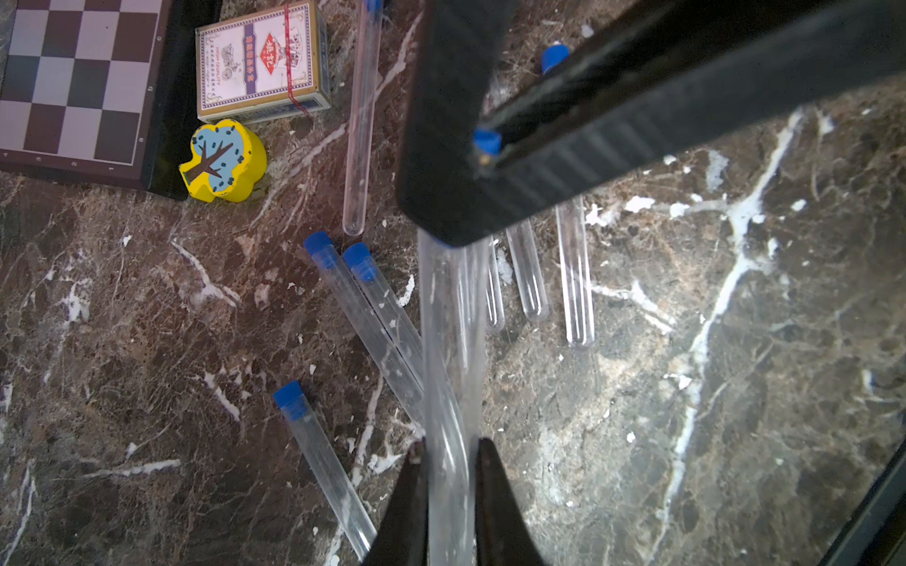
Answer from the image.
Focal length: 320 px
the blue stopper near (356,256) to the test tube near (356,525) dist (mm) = 156
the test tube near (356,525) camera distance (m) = 0.20
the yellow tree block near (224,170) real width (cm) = 5
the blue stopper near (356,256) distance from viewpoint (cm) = 19
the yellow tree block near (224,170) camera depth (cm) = 21
